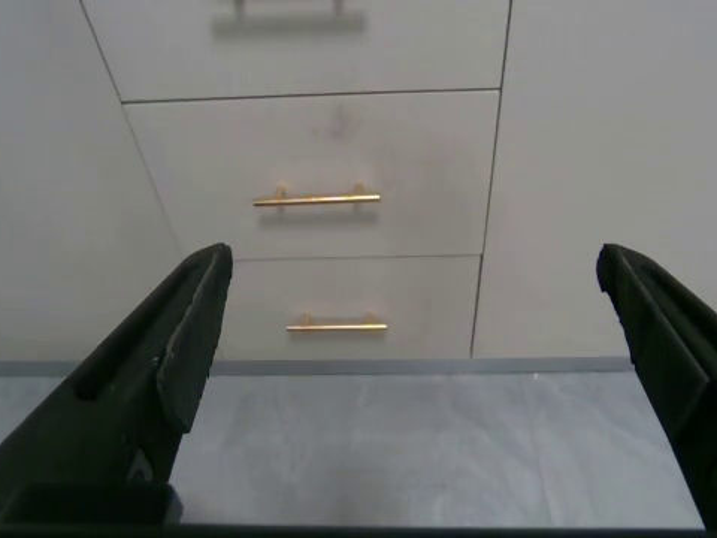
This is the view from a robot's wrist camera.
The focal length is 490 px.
### Compute the norm of the vector from the spot at column 354, row 47 to the drawers seen at column 317, row 171.
A) 9 cm B) 29 cm C) 54 cm D) 16 cm
D

### Is the spot at column 223, row 496 nearer the camera than the drawers seen at column 317, row 171 is?
A) Yes B) No
B

### Estimate the camera's range to the spot at column 542, row 235.
A) 111 cm B) 68 cm
B

### Could you check which is nearer to the camera, the spot at column 502, row 472 or the spot at column 254, row 196?
A) the spot at column 254, row 196 B) the spot at column 502, row 472
A

### distance camera the spot at column 587, row 357
A) 87 cm B) 42 cm
A

### Is the spot at column 53, row 335 more remote from the camera than the spot at column 354, row 47?
A) No B) Yes
B

### Between the spot at column 254, row 196 and the spot at column 502, row 472, what's the distance?
A) 58 cm B) 29 cm C) 21 cm D) 41 cm
A

